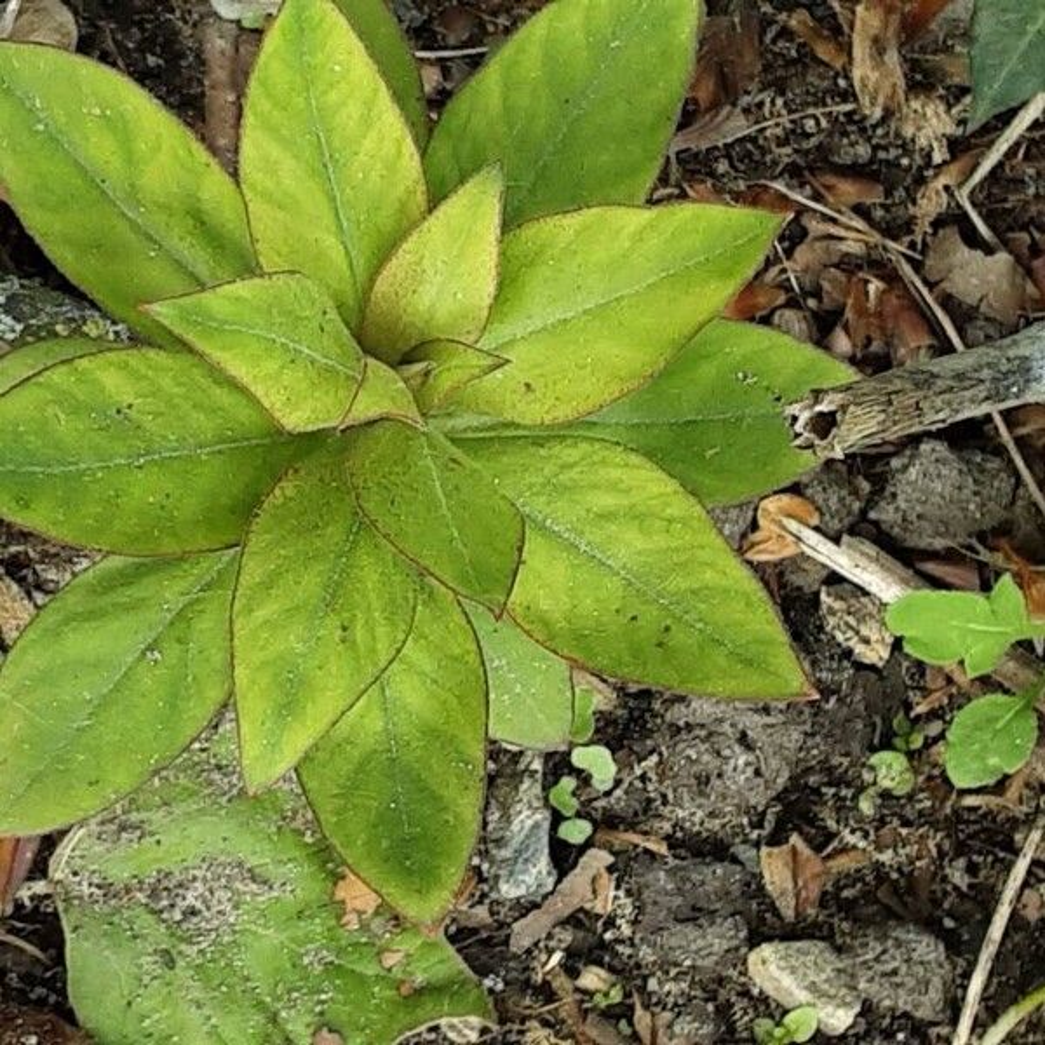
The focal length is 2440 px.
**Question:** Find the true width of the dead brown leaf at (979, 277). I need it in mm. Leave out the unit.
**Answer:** 12

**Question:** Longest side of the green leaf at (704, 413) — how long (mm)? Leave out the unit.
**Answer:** 68

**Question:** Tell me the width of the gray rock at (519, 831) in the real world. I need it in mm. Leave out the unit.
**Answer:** 13

